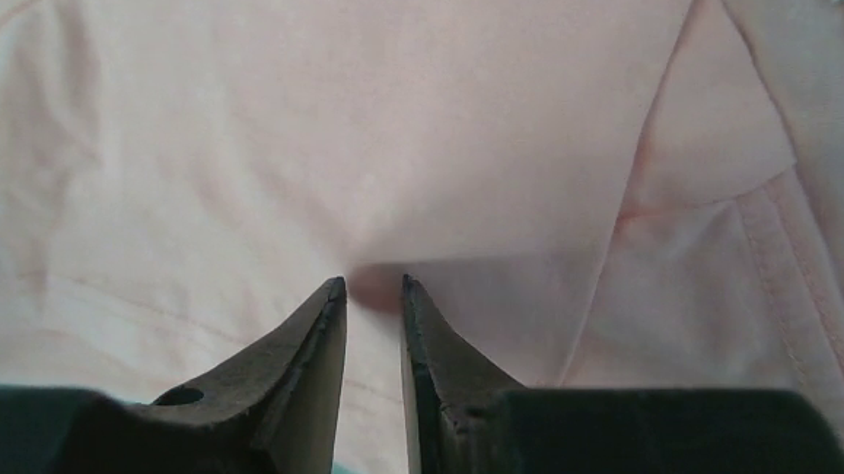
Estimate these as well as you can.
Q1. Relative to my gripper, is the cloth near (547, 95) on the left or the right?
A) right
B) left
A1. A

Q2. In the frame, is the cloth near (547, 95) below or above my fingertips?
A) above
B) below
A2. A

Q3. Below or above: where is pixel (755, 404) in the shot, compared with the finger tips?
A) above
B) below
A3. B

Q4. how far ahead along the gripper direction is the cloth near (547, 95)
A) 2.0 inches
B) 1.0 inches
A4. B

